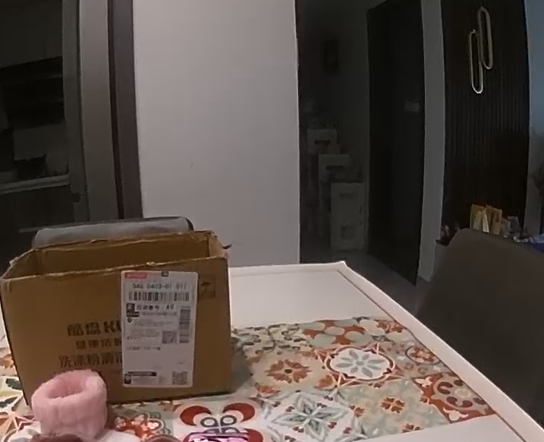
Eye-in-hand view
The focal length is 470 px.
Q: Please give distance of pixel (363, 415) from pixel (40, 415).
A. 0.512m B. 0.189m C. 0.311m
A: C
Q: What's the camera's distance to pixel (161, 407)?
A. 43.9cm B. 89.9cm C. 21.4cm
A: A
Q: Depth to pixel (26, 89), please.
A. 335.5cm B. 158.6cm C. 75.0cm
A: A
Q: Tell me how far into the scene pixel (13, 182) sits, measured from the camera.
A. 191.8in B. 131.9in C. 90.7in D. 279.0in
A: B
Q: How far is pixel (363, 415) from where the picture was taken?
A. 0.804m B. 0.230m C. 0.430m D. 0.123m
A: C
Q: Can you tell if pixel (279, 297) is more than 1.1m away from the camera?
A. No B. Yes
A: A
